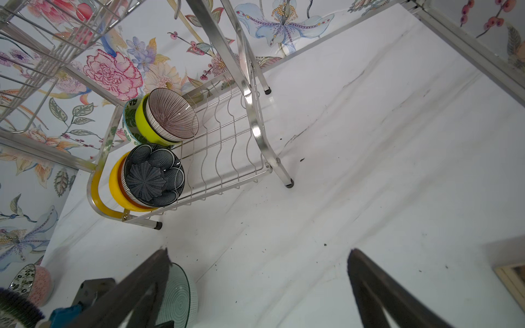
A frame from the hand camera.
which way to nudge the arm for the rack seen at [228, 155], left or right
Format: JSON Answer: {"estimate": "left"}
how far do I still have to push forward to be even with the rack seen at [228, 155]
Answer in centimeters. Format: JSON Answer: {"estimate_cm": 30.9}
